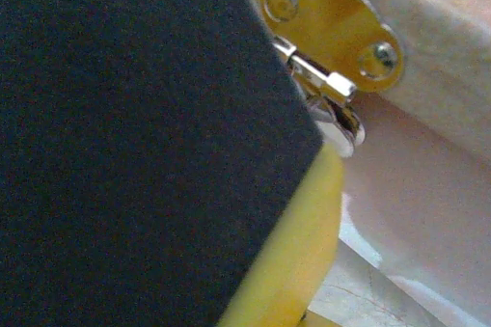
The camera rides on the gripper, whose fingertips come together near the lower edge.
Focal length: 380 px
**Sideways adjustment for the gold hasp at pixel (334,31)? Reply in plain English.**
Relative to the jaws, the side-to-side position of the gold hasp at pixel (334,31) is 1.3 cm right.

